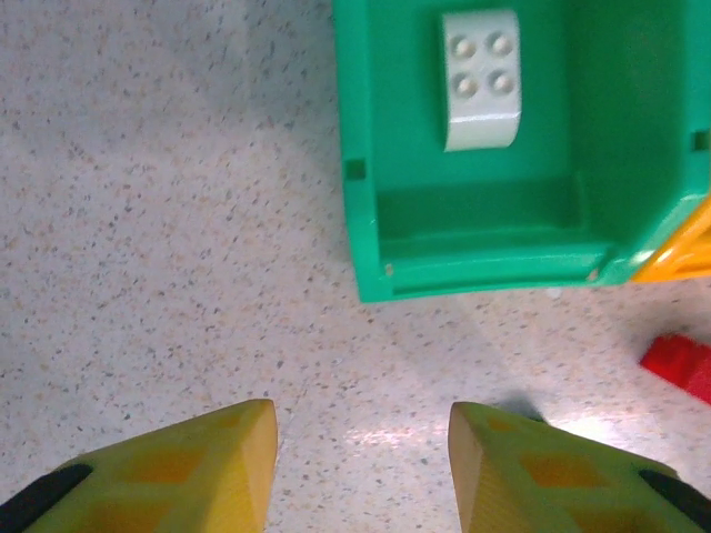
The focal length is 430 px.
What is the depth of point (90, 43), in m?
0.21
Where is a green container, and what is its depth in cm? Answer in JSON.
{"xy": [601, 174], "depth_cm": 18.8}
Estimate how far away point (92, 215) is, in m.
0.22
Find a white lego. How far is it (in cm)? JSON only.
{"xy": [482, 39], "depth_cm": 18.8}
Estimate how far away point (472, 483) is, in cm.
7.4
